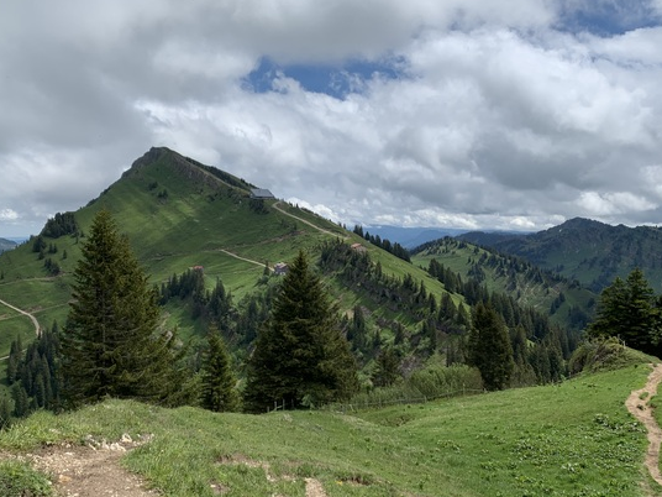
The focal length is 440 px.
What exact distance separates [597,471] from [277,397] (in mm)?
33062

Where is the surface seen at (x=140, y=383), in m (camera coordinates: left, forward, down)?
(15.19, 35.33, 10.78)

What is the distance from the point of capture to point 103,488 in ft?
37.4

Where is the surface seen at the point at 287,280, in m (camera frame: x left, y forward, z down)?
(4.98, 50.04, 3.60)

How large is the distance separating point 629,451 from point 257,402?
36587mm

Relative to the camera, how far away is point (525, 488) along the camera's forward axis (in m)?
20.8

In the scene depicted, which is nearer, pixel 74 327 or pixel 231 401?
pixel 74 327

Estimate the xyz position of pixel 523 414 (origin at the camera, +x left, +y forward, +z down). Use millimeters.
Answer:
(-14315, 33147, 12439)

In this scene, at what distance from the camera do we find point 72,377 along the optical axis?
3425 centimetres

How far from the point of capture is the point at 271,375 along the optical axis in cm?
4856

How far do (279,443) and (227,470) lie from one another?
9482mm

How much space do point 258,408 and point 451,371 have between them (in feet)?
89.8

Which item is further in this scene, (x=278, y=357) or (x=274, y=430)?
(x=278, y=357)

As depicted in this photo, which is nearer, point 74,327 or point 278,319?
point 74,327

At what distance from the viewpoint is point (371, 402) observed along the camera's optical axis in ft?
175

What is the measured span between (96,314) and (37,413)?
18.3 metres

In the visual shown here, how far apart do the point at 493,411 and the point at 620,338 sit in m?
43.4

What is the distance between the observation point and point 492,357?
3068 inches

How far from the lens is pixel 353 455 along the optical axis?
24.4 meters

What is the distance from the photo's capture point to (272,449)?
20199mm

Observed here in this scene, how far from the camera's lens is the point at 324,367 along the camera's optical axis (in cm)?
4705

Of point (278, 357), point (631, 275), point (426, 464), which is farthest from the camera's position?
point (631, 275)

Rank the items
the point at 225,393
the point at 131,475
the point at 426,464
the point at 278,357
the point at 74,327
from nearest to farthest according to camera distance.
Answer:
the point at 131,475 → the point at 426,464 → the point at 74,327 → the point at 278,357 → the point at 225,393
